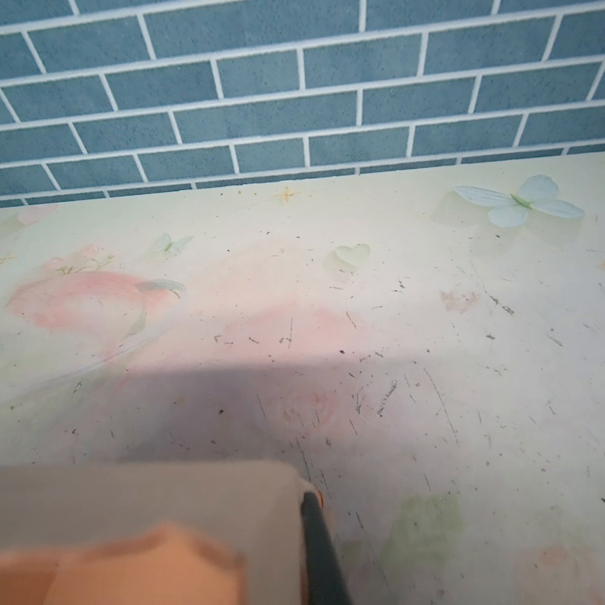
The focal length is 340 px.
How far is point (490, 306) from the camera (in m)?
0.269
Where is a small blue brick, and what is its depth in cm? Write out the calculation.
Position in the image: (258, 74)
Edges: (221, 79), (297, 69)
Size in pixels = √((297 - 221)² + (79 - 69)²) = 77 px
True size ≈ 8.4 cm
Distance = focal length × true size / size in pixels = 340 × 8.4 / 77 = 37.1 cm
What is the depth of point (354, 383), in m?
0.237
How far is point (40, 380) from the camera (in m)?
0.268
